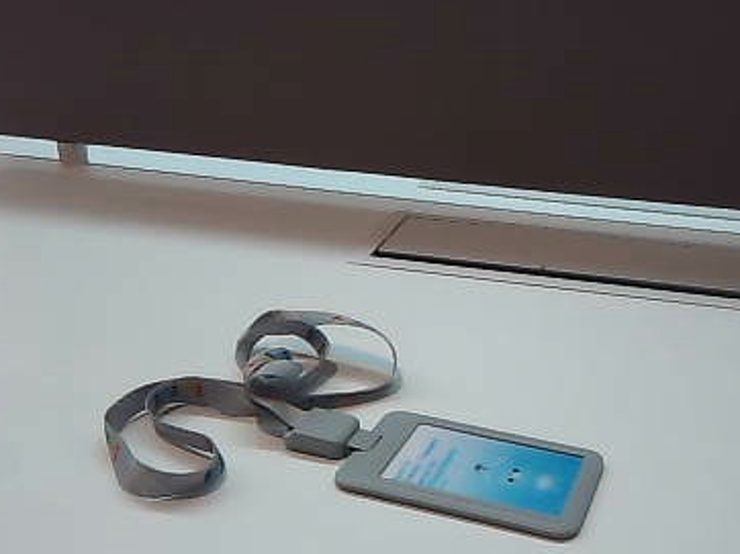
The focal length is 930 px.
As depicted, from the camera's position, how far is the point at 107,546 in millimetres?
371

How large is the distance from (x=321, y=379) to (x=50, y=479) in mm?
136

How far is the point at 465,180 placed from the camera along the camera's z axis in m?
0.750

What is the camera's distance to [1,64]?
84.0 cm

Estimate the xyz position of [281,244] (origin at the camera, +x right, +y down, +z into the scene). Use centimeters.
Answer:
(-6.3, -2.3, 68.2)

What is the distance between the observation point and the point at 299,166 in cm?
79.0

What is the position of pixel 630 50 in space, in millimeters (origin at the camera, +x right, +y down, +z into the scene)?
(188, -164, 671)

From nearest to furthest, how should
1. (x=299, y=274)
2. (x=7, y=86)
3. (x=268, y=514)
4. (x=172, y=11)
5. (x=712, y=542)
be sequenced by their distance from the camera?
1. (x=712, y=542)
2. (x=268, y=514)
3. (x=299, y=274)
4. (x=172, y=11)
5. (x=7, y=86)

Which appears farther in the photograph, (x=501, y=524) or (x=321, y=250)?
(x=321, y=250)

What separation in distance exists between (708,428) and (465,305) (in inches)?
7.31

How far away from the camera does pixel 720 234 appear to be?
0.701 meters

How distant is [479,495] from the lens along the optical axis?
389mm

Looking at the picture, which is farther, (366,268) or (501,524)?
(366,268)

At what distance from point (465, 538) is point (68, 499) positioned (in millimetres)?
166

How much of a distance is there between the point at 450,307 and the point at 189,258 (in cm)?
19.1

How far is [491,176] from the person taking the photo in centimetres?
74.1

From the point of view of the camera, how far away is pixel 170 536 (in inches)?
14.78

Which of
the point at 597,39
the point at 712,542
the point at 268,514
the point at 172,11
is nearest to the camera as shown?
the point at 712,542

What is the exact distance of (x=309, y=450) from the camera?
1.396ft

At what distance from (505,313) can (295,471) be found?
206 mm

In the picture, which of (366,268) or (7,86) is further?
(7,86)

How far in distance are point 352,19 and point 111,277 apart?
10.58 inches

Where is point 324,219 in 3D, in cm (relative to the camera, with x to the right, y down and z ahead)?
(-3.5, -4.4, 72.9)
